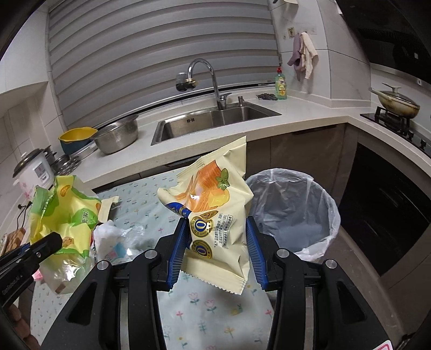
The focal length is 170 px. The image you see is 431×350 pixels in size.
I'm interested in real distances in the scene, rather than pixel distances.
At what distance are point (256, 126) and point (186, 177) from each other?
484 millimetres

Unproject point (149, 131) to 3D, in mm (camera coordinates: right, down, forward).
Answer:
(-349, -256, 794)

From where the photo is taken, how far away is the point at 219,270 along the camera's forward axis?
0.10m

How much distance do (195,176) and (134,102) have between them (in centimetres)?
104.8

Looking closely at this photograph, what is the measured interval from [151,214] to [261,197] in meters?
0.30

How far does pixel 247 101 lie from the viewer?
1002 millimetres

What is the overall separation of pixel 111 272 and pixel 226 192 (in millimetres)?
100

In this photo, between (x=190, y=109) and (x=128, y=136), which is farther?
(x=190, y=109)

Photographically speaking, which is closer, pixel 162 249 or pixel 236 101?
pixel 162 249

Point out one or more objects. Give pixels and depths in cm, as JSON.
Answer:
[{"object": "cream snack wrapper", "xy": [216, 215], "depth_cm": 11.2}, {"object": "plastic-lined trash bin", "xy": [293, 212], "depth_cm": 47.1}]

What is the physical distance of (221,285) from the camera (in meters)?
0.10

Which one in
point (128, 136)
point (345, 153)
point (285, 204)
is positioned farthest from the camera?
point (345, 153)

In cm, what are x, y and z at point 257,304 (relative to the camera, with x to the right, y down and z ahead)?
(6.0, 18.2, 19.1)

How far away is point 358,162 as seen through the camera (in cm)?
65.6

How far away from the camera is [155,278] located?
0.06 metres

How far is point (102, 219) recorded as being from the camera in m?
0.37

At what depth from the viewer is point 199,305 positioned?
0.20 m

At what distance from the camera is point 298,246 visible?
1.373ft
